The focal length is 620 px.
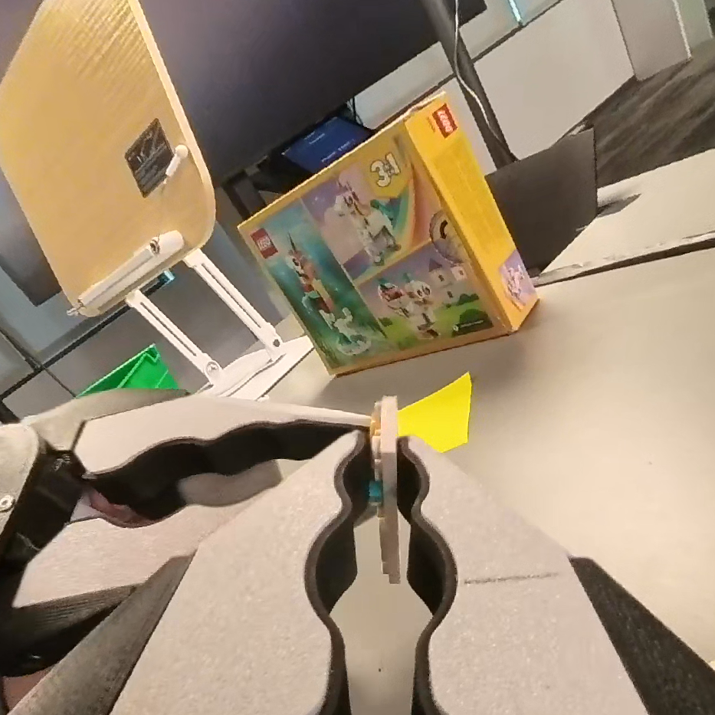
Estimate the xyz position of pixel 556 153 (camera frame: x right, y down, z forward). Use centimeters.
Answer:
(17.1, -16.1, 56.6)

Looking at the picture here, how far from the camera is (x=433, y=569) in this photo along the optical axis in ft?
0.31

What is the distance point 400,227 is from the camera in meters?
0.42

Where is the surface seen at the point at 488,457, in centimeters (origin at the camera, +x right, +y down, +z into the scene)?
(6.6, 5.2, 29.7)

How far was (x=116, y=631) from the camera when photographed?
78 millimetres

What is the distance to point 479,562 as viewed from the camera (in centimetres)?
8.9

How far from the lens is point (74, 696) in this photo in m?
0.07

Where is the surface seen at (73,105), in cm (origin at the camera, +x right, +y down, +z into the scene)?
(-26.4, -22.2, 66.8)

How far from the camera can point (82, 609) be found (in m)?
0.15

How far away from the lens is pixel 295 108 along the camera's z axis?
1.90 metres

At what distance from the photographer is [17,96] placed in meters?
0.73

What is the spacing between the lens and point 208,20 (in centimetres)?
178.8
